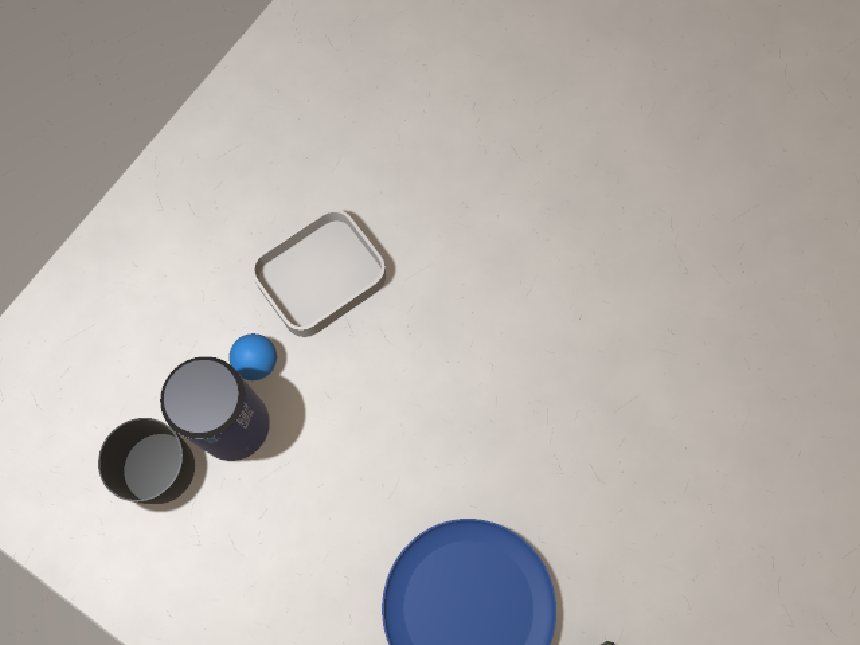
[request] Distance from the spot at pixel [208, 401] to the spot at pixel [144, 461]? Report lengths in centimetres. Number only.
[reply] 15
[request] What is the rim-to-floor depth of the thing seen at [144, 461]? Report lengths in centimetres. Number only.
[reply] 5
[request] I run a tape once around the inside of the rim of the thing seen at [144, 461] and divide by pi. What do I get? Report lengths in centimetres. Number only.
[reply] 7
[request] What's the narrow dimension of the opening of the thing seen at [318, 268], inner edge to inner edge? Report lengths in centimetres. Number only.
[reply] 8
